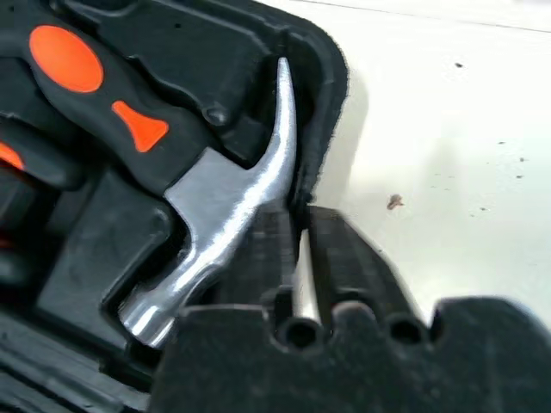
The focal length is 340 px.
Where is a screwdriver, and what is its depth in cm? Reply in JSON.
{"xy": [26, 150], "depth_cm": 12.2}
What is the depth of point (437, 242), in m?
0.122
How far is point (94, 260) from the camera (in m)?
0.119
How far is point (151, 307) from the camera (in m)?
0.113
